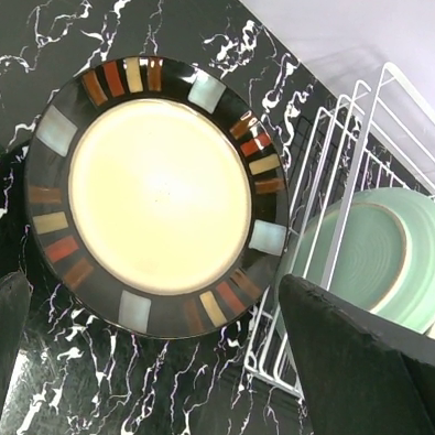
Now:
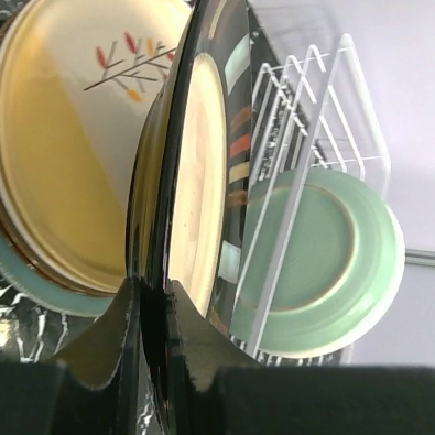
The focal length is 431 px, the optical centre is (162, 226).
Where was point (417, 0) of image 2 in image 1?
out of view
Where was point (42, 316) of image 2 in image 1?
[113, 337]
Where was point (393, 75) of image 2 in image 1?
out of view
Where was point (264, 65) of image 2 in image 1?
[321, 109]
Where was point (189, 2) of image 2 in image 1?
[232, 72]
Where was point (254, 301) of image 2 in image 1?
hidden
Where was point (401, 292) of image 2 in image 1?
out of view
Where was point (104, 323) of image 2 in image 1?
on the gripper
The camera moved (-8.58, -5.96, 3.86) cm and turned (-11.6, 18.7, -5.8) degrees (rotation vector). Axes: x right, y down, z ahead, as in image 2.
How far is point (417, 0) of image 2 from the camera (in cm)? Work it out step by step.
In image 1: out of view, so can't triangulate
Depth ≈ 45.6 cm
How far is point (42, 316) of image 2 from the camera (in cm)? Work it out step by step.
In image 1: (113, 337)
Lens distortion: small
With the camera's turn undone = (113, 337) rotated by (11.6, -18.7, 5.8) degrees = (-44, 240)
Parallax in x = -44 − 42 = -86 px
Pixels from centre = -44 − 162 = -206 px
Depth = (focal length × move right − pixels from centre × move ahead) ÷ parallax = (431 × (-8.58) − (-206) × 3.86) ÷ (-86) = (-3697.98 − (-795.16)) ÷ (-86) = -2902.82 ÷ (-86) = 33.8 cm
